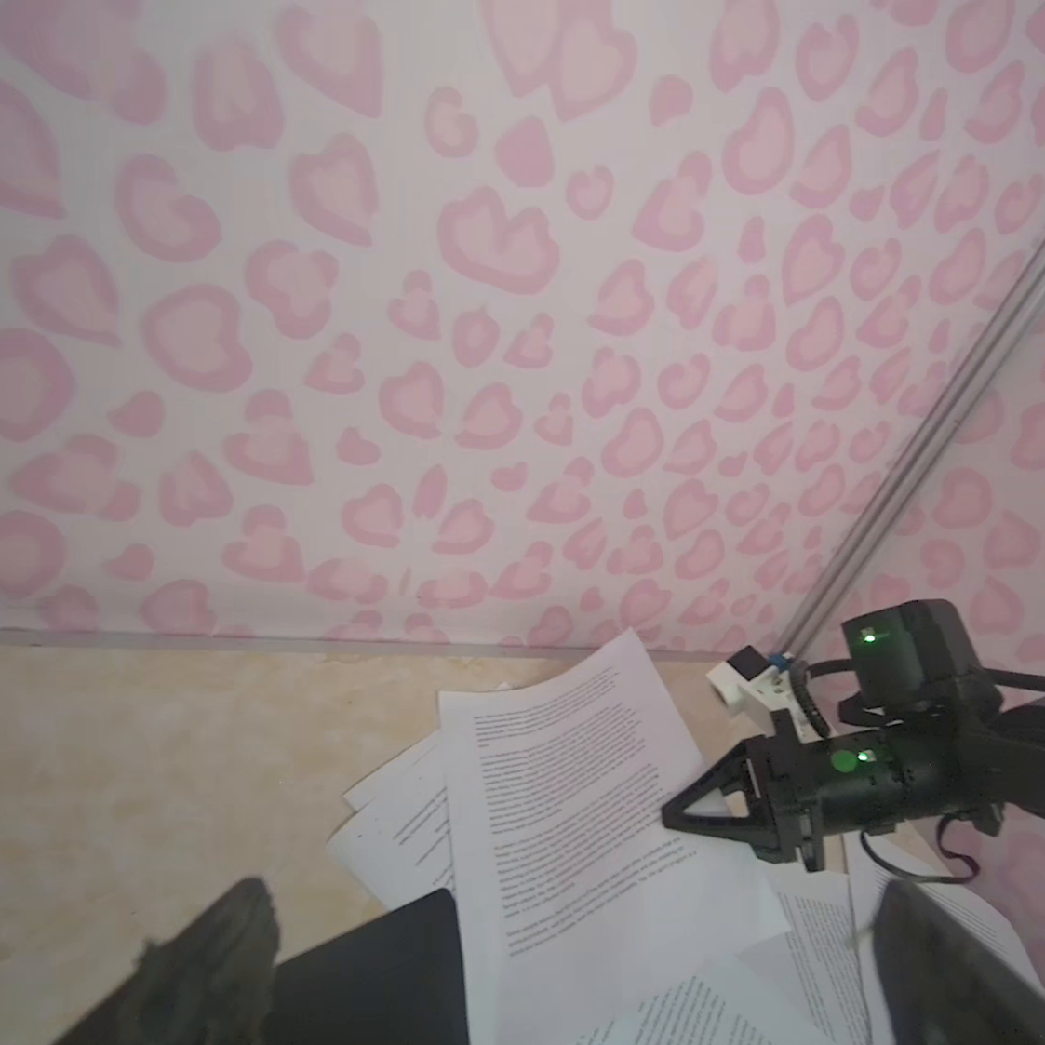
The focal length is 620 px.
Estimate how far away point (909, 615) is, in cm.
40.5
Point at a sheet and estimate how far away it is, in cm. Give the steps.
Location: (601, 904)
Opposite edges: (487, 693), (635, 1008)
Apparent span = √((635 - 487)² + (1008 - 693)²) = 348 px
Physical span ≈ 28.2 cm
Depth = focal length × physical span / apparent span = 620 × 28.2 / 348 = 50.2 cm
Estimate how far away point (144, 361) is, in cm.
44.2
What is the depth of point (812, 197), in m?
0.575
